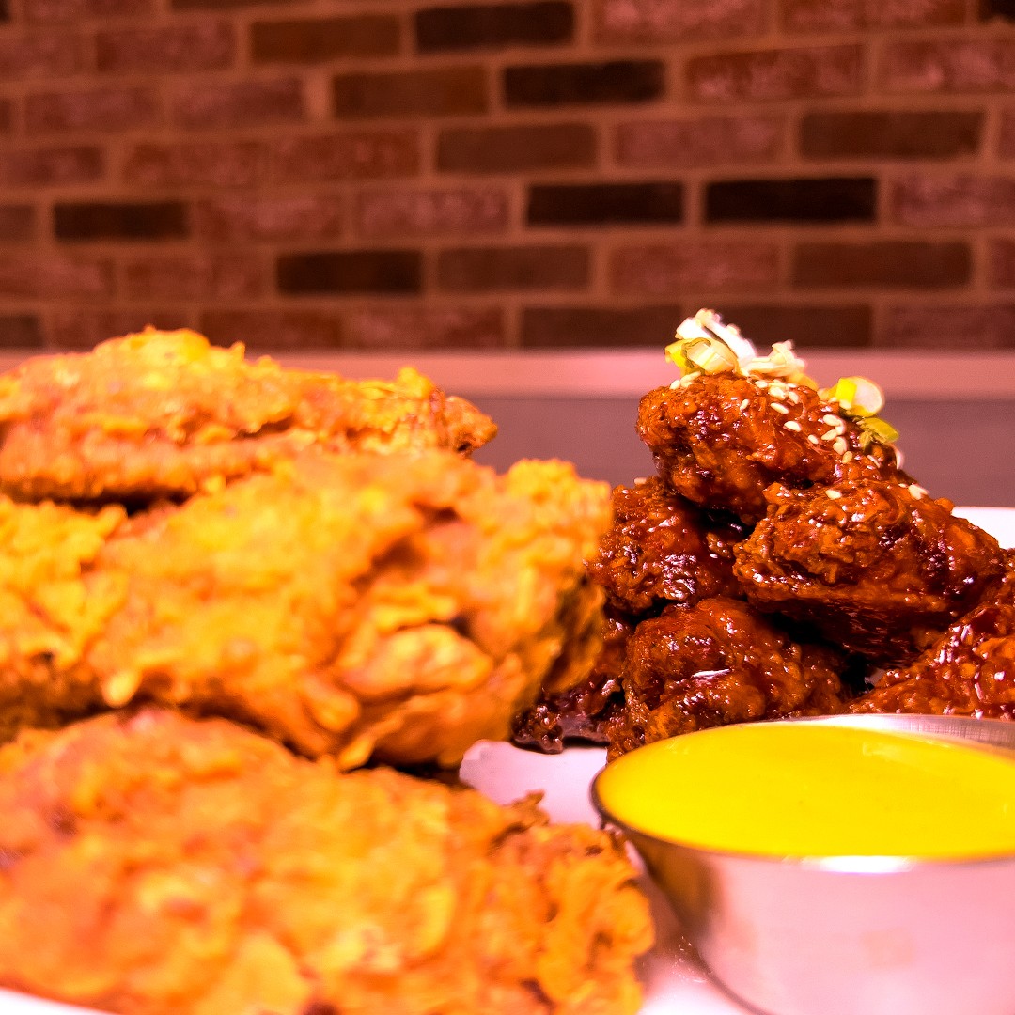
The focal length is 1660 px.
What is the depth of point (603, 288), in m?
1.893
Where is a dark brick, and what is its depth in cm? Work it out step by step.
Position in the image: (889, 134)
Edges: (800, 136), (980, 132)
Apparent span = sqrt((980 - 800)^2 + (136 - 132)^2) = 180 px
Real span ≈ 19.5 cm
Distance from the camera = focal length * real span / apparent span = 1660 * 19.5 / 180 = 179.8 cm
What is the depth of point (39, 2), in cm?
197.4
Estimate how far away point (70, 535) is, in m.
0.830
